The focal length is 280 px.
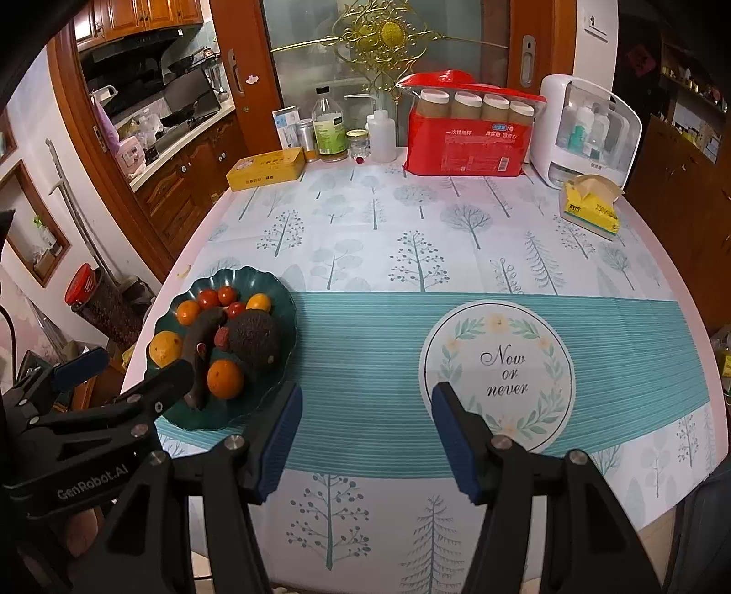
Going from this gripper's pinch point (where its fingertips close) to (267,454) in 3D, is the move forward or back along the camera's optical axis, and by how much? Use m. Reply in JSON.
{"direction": "back", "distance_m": 0.053}

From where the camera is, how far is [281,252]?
429 mm

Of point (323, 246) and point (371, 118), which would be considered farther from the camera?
point (371, 118)

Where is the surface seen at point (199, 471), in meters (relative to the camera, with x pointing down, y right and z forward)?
(0.048, -0.052, 0.065)

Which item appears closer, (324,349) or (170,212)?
(324,349)

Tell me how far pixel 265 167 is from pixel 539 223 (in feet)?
1.94

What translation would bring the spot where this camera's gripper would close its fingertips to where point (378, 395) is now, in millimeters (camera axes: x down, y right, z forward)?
(50, 11, 160)

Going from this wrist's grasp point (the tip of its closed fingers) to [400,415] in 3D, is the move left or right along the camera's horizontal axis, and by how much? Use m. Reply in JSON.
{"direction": "right", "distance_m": 0.034}

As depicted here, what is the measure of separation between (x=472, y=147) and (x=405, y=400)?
49.7cm

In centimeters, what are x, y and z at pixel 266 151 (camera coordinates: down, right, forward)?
(-47.5, -29.1, 67.3)

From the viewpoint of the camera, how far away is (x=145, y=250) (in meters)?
0.95

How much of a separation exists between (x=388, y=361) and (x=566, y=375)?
0.23 metres

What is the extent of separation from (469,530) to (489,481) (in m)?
0.22

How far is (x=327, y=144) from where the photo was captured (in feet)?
1.86

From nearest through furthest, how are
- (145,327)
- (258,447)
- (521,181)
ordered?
(258,447) → (145,327) → (521,181)

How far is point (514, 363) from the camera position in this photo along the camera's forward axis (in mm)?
293

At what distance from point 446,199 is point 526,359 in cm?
33.2

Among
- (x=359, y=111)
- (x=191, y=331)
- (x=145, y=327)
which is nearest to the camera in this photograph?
(x=191, y=331)

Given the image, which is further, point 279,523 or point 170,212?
point 170,212

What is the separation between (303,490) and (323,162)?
2.200 feet

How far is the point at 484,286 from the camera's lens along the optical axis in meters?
0.36

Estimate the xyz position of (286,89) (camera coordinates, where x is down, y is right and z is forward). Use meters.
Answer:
(-0.585, -0.208, 0.530)

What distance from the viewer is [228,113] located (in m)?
1.46

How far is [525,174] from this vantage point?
0.54 m

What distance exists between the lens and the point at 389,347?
0.32m

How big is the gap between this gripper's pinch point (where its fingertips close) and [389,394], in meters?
0.17

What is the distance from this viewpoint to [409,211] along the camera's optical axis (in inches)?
18.28
